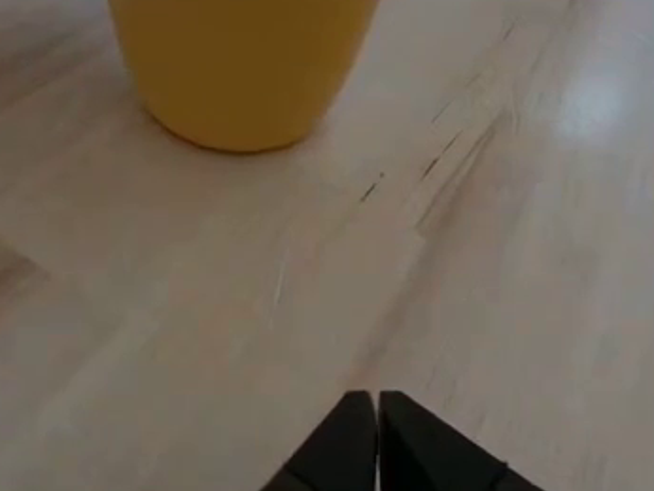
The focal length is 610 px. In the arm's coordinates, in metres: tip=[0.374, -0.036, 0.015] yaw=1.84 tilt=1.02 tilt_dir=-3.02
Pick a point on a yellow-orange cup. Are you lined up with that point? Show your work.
Yellow-orange cup: at (244, 48)
Spot straight below the gripper: (349, 470)
Offset right in the picture ≈ -0.034 m
Offset up in the picture ≈ 0.082 m
Picture right, in the arm's axes = (cos(yaw), sin(yaw)) = (cos(1.84), sin(1.84)) = (-0.266, 0.964)
Picture up, in the arm's axes = (-sin(yaw), cos(yaw)) = (-0.964, -0.266)
Move = offset right · picture right + offset up · picture up = -0.034 · (-0.266, 0.964) + 0.082 · (-0.964, -0.266) = (-0.070, -0.055) m
Goal = tip + move = (0.374, -0.036) + (-0.070, -0.055) = (0.304, -0.091) m
Distance to move = √((-0.070)² + (-0.055)²) = 0.089 m
Lined up (within 0.02 m)? 0.089 ≥ 0.02, so no
